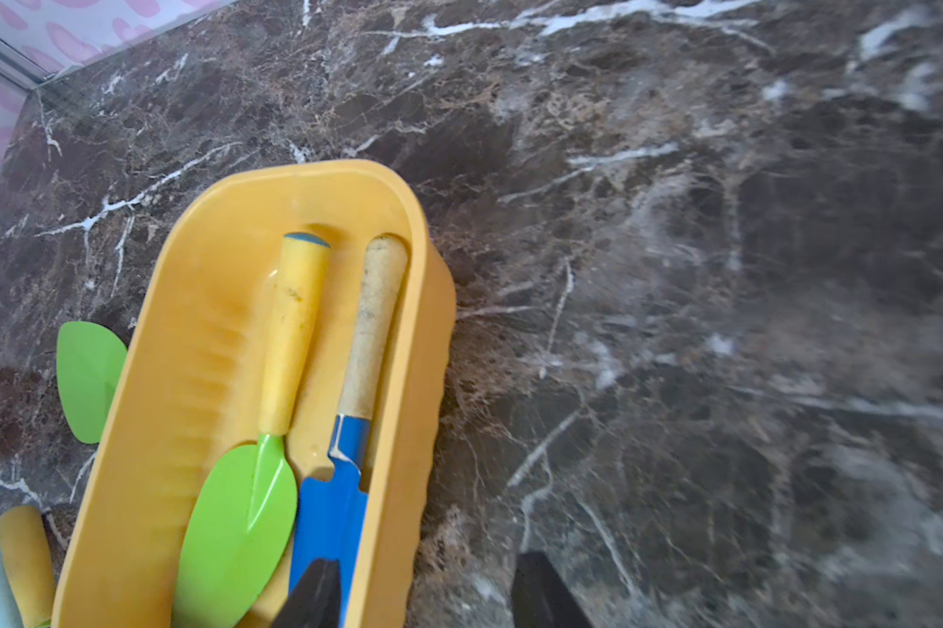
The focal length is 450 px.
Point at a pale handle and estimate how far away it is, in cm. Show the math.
Position in the image: (384, 256)
Edges: (358, 417), (390, 235)
Span in the image = √((390 - 358)² + (417 - 235)²) = 185 px
Physical span ≈ 8.7 cm
Distance from the camera = focal length · physical span / span in the image = 450 · 8.7 / 185 = 21.2 cm
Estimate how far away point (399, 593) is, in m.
0.181
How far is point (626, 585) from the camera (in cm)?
17.2
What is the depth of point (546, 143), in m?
0.234
